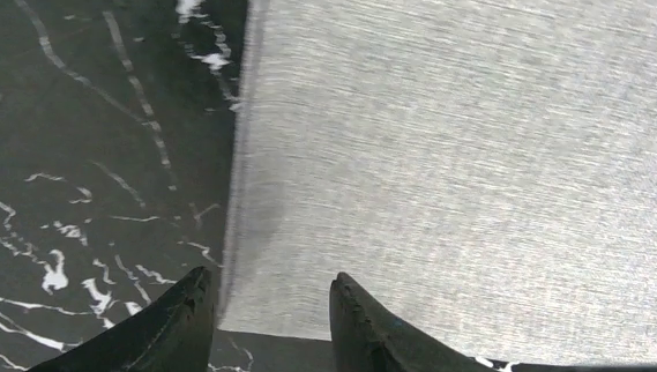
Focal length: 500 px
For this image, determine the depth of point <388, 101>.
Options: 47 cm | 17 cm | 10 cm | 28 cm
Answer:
17 cm
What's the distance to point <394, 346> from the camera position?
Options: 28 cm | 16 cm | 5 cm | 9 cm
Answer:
9 cm
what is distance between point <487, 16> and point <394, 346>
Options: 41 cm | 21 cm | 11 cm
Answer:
11 cm
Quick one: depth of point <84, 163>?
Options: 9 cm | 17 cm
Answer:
17 cm
